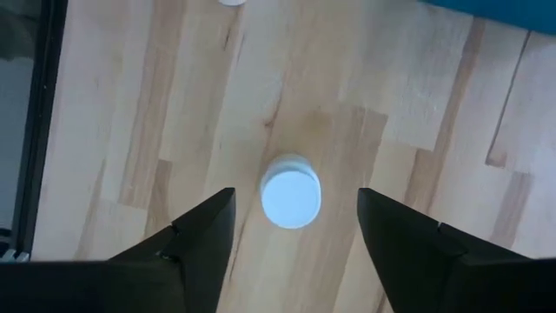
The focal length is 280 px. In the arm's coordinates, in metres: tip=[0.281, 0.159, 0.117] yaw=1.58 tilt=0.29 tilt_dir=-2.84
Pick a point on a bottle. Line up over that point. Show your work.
Bottle: at (291, 189)
Spot straight below the gripper: (303, 178)
Offset right in the image ~ -0.007 m
Offset up in the image ~ -0.006 m
Image right, in the arm's axes = (cos(yaw), sin(yaw)) = (cos(1.58), sin(1.58)) = (-0.009, 1.000)
Image up, in the arm's axes = (-sin(yaw), cos(yaw)) = (-1.000, -0.009)
Move = offset right * image right + offset up * image up = -0.007 * (-0.009, 1.000) + (-0.006) * (-1.000, -0.009) = (0.006, -0.007) m
Goal = tip + move = (0.281, 0.159) + (0.006, -0.007) = (0.287, 0.152) m
Length of the move = sqrt(0.006**2 + (-0.007)**2) = 0.009 m
Already lined up (within 0.02 m)? 0.009 < 0.02, so yes
